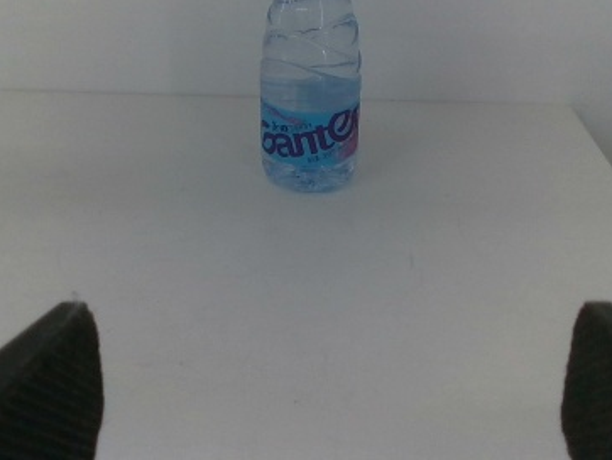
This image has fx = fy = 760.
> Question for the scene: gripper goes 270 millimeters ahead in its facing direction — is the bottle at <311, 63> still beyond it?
Yes.
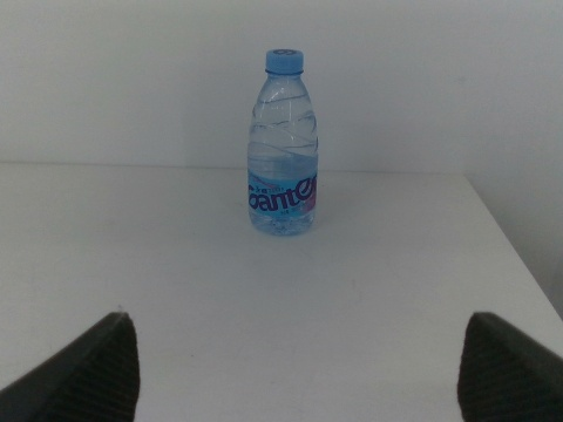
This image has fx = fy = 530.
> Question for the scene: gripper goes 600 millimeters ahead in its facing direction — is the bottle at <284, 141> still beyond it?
No.
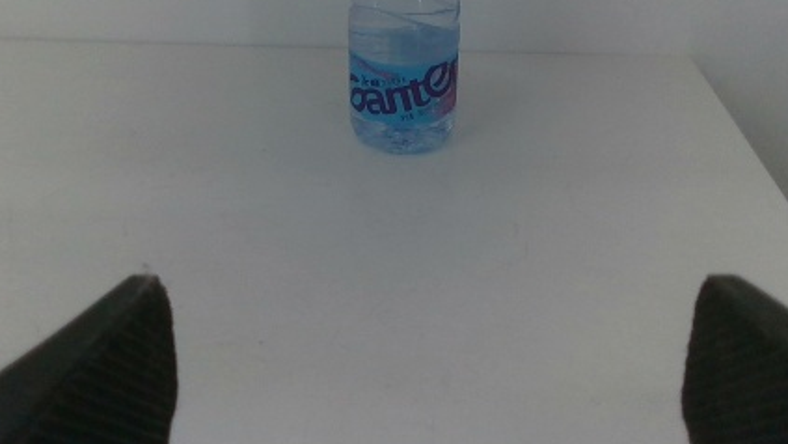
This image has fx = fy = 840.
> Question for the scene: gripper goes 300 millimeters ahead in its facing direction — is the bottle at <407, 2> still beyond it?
Yes.
